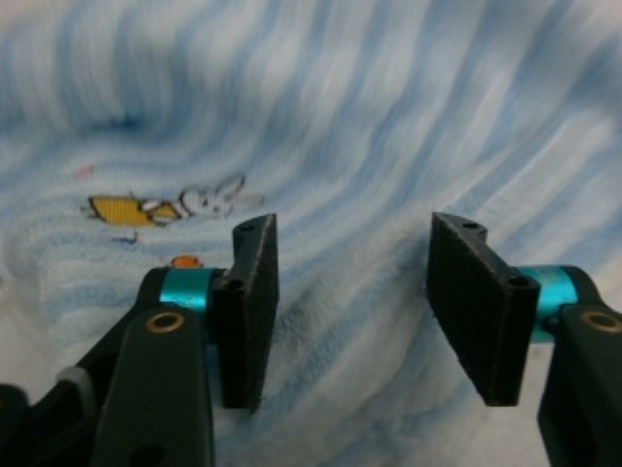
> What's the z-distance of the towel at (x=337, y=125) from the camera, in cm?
Close to 14.0 cm.
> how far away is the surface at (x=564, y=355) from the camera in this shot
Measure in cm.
Around 6.4 cm.
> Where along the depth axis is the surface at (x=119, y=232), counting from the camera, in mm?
Looks like 127 mm.
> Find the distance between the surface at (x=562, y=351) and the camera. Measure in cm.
The camera is 6.6 cm from the surface at (x=562, y=351).
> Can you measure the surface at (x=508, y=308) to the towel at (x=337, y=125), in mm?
Somewhere around 89 mm.
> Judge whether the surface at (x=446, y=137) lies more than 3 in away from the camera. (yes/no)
yes
